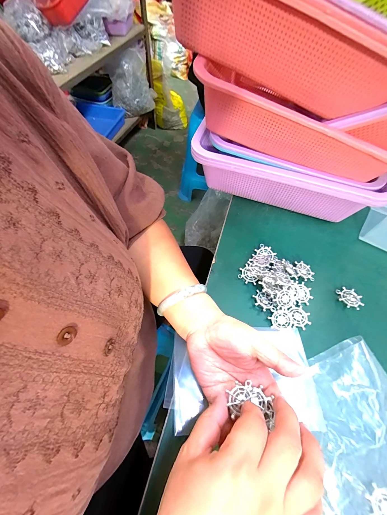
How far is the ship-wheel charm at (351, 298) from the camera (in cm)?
30.2
